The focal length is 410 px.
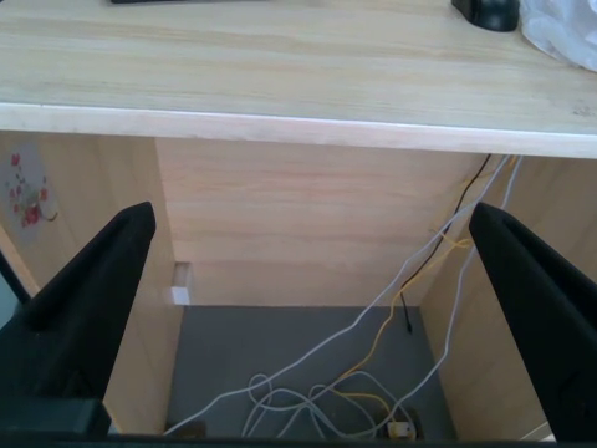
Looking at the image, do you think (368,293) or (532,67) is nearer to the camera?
(532,67)

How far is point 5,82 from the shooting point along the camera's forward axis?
240 millimetres

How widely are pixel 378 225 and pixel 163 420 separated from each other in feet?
2.268

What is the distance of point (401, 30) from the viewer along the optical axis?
1.177ft

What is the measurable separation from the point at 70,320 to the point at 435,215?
98.3cm

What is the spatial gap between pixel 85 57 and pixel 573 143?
32.9cm

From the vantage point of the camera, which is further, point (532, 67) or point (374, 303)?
point (374, 303)

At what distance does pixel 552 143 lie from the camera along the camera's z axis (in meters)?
0.277

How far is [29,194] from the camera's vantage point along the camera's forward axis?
0.358 m

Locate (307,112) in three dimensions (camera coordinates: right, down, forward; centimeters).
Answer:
(0.5, -6.7, 25.3)

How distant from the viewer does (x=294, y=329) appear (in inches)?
45.76

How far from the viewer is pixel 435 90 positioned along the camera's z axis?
0.959 ft

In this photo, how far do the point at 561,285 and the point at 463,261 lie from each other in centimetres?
97.9

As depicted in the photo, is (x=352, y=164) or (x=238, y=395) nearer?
(x=352, y=164)

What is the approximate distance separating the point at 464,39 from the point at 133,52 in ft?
0.912

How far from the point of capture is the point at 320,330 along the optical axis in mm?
1169

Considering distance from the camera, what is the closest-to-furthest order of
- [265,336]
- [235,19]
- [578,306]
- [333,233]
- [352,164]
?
[578,306]
[235,19]
[352,164]
[333,233]
[265,336]

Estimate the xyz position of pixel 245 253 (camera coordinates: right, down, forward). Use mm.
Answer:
(-136, 78, 1046)

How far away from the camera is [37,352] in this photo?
0.245ft

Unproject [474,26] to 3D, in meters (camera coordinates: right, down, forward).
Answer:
(0.166, -0.185, 0.396)

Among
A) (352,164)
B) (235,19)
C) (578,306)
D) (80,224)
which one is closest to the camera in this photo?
(578,306)

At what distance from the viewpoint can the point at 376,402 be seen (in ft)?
3.500

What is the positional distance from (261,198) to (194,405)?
0.545 meters
